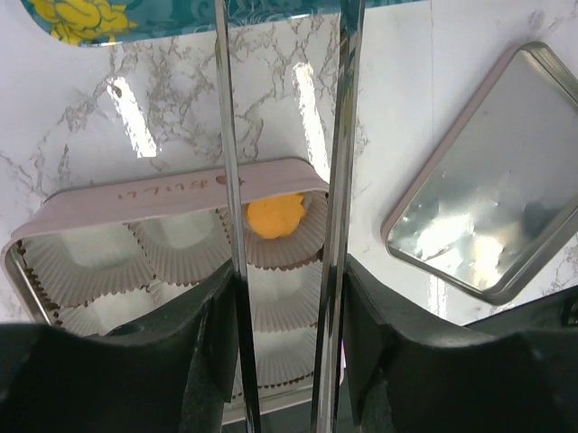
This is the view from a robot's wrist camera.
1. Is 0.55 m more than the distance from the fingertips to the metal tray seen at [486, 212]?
yes
